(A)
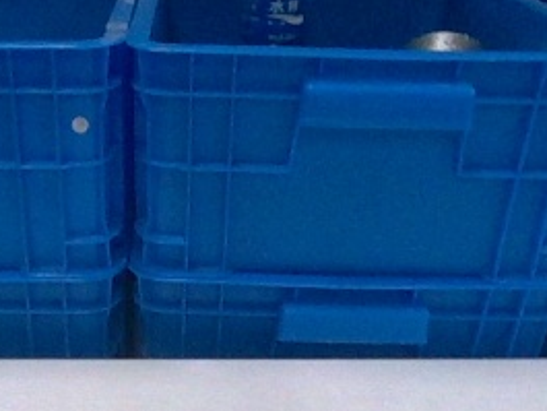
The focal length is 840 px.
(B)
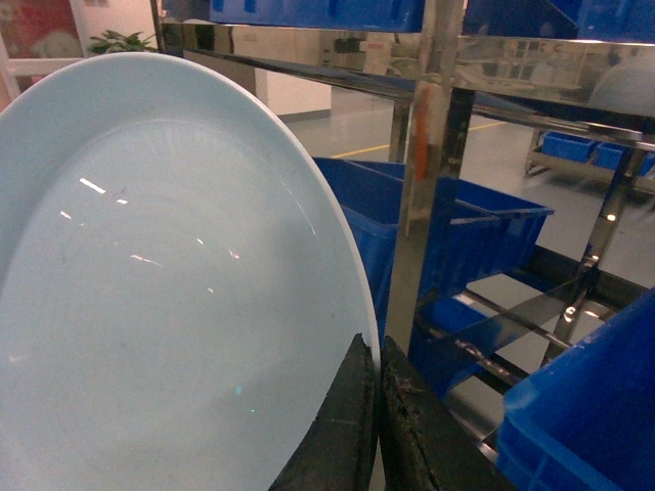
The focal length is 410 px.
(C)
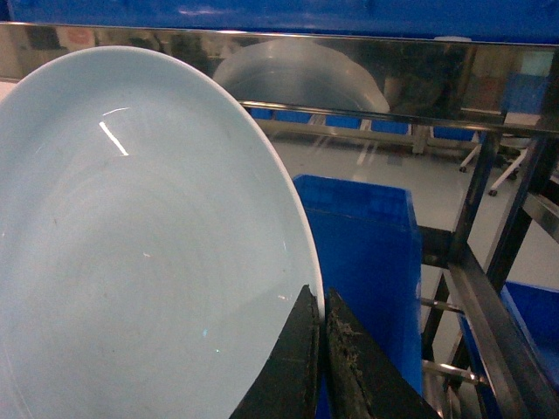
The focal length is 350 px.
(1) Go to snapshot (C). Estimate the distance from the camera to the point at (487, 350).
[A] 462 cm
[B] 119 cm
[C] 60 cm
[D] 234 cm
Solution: [C] 60 cm
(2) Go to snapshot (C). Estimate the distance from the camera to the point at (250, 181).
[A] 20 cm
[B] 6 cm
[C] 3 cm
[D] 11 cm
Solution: [D] 11 cm
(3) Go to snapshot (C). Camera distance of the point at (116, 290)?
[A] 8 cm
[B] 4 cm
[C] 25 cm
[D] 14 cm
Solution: [D] 14 cm
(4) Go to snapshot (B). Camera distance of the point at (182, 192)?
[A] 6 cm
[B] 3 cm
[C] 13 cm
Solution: [C] 13 cm
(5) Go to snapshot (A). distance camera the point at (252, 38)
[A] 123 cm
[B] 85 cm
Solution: [B] 85 cm
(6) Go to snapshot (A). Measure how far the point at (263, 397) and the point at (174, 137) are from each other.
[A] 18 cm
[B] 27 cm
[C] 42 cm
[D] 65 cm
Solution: [A] 18 cm
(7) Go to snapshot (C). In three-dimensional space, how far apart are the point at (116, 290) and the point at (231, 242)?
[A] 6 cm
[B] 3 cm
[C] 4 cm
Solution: [A] 6 cm
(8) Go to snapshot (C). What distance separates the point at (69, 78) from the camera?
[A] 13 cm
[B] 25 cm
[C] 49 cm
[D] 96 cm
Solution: [A] 13 cm
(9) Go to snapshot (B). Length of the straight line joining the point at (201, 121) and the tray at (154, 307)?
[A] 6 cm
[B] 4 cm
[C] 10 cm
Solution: [A] 6 cm
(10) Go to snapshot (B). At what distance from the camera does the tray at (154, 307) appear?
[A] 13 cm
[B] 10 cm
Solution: [A] 13 cm
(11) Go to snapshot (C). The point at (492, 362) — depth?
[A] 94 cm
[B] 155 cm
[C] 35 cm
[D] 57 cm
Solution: [D] 57 cm
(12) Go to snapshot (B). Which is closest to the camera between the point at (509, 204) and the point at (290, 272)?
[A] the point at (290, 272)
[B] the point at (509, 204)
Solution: [A] the point at (290, 272)
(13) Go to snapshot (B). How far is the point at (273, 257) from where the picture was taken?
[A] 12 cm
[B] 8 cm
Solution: [A] 12 cm
